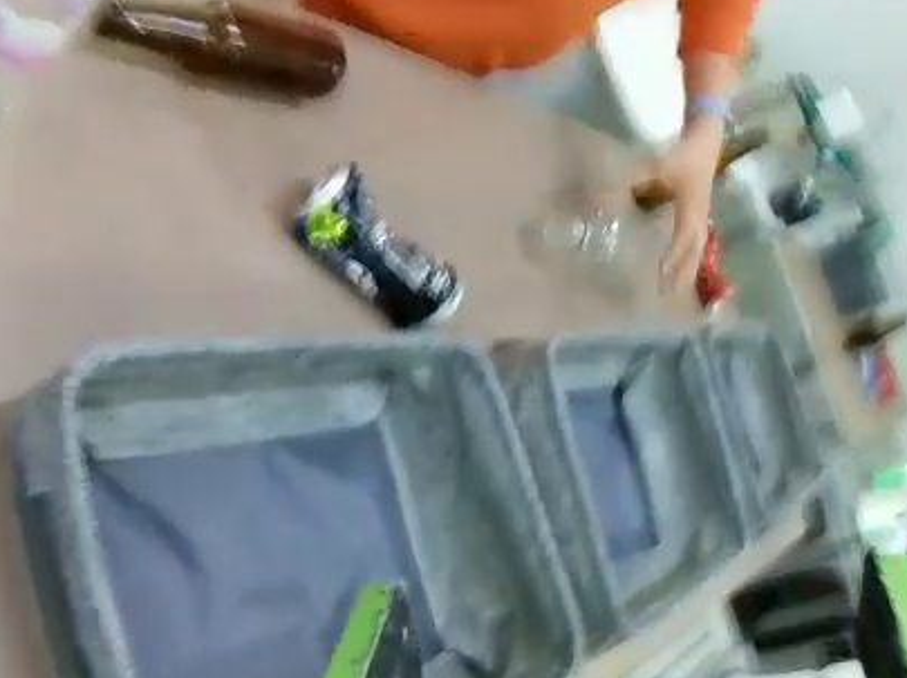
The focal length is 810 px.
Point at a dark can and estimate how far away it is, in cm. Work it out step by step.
Pixel: (375, 245)
Opposite edges: (312, 189), (437, 320)
Apparent size = √((437 - 312)² + (320 - 189)²) = 181 px
Physical size ≈ 12.4 cm
Depth = focal length × physical size / apparent size = 810 × 12.4 / 181 = 55.5 cm
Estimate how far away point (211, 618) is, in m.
0.381
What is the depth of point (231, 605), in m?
0.393
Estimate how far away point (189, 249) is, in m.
0.460
